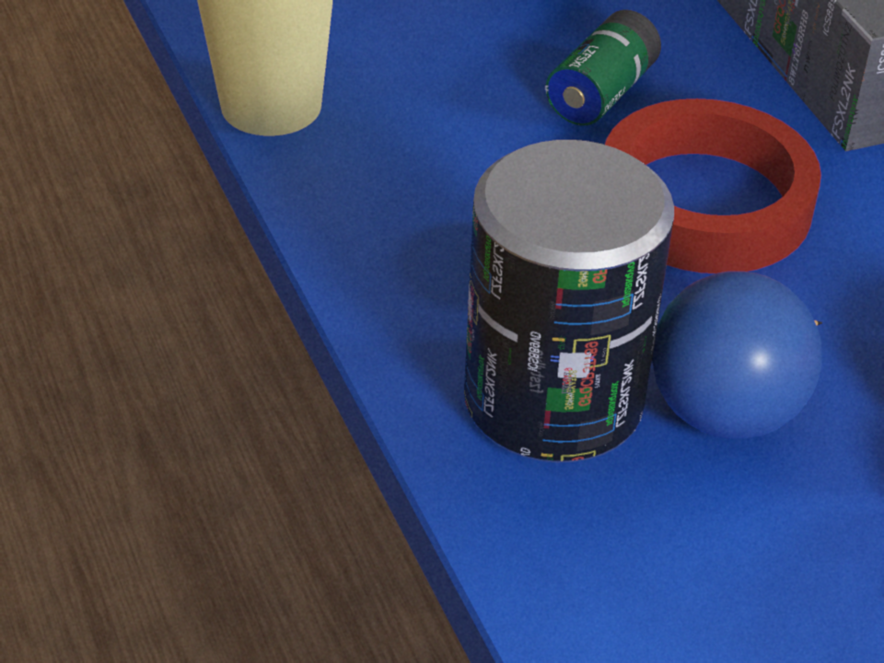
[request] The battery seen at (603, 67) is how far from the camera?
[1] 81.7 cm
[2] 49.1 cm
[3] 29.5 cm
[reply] [1]
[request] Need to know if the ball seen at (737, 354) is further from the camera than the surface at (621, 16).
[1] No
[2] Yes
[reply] [1]
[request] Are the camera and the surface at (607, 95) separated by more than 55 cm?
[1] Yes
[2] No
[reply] [1]
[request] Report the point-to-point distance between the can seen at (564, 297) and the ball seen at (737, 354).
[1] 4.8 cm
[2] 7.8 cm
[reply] [2]
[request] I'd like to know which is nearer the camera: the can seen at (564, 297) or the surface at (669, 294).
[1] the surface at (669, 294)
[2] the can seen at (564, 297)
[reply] [2]
